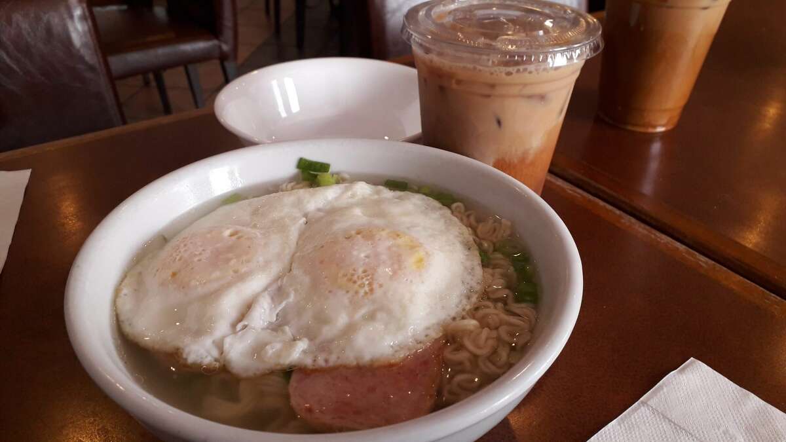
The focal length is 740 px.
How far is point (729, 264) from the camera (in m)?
0.334
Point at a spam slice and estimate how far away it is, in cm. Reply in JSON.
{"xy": [368, 391], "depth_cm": 25.5}
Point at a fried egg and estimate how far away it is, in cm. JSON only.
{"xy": [304, 280], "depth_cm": 28.1}
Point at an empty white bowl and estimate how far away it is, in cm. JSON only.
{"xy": [322, 101], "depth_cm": 44.9}
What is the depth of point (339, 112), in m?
0.448
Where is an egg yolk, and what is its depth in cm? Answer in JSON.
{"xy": [367, 261], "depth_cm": 28.2}
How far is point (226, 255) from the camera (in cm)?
28.9
